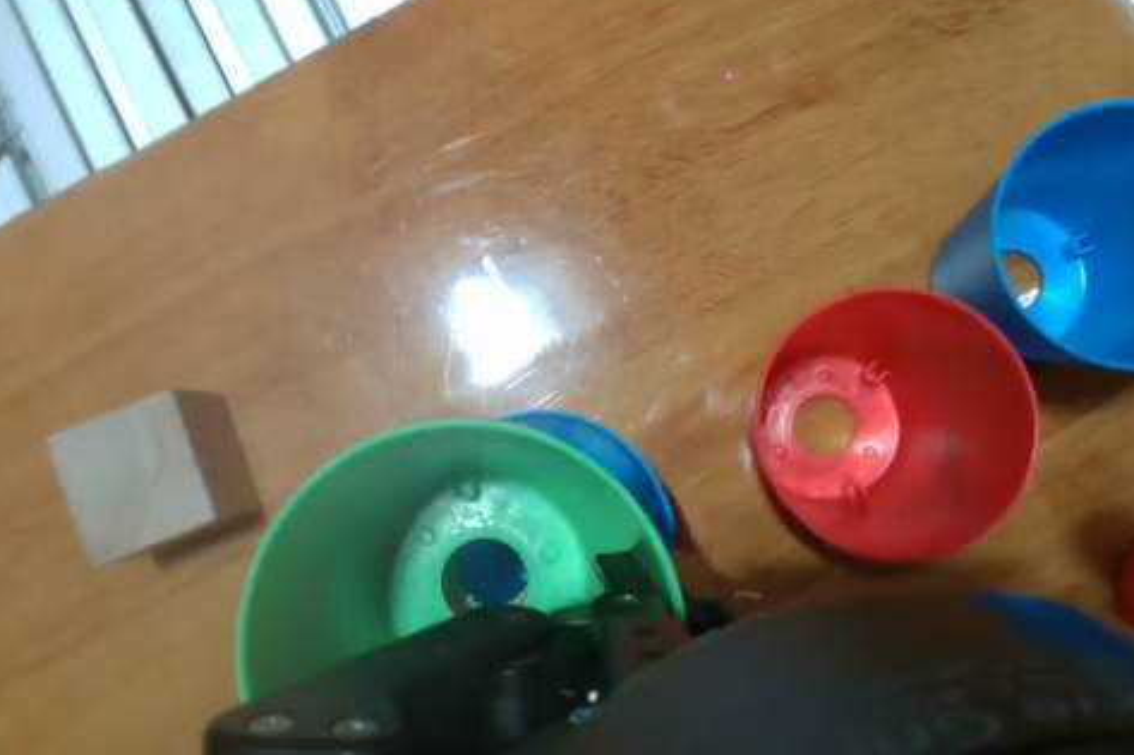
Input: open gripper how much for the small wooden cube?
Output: ~2.5in.
